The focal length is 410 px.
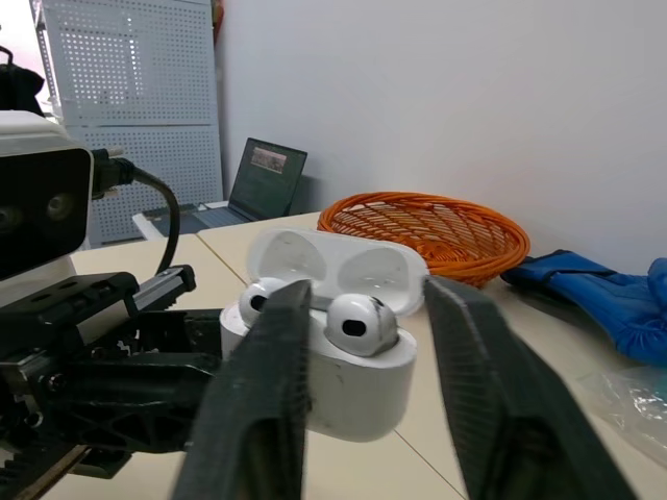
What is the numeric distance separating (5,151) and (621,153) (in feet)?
2.050

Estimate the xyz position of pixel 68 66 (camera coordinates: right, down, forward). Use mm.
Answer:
(-838, -578, 1254)

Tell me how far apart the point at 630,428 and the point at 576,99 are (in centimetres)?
42.7

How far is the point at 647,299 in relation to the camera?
1.411ft

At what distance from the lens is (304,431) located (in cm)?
7.1

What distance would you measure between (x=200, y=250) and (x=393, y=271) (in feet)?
1.831

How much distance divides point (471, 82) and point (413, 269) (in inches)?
25.80

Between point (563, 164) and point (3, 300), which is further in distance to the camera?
point (563, 164)

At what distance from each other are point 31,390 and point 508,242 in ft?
1.916

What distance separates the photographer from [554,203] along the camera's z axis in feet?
1.950

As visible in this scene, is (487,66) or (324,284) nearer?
(324,284)

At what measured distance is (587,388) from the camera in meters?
0.388

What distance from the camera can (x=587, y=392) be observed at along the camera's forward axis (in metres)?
0.383

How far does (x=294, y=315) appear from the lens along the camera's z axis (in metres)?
0.078

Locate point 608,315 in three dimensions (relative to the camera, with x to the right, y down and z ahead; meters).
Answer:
(0.286, 0.068, 0.422)

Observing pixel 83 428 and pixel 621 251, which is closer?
pixel 83 428

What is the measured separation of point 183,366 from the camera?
0.113 meters

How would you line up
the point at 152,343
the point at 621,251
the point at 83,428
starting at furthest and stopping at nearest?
the point at 621,251
the point at 152,343
the point at 83,428

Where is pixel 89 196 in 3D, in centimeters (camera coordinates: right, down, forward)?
(-9.1, -2.0, 14.8)

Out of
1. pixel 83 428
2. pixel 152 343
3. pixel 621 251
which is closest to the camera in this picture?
pixel 83 428

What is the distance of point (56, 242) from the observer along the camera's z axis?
0.139 m

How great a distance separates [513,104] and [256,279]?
626 millimetres

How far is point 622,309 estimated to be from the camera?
1.382ft
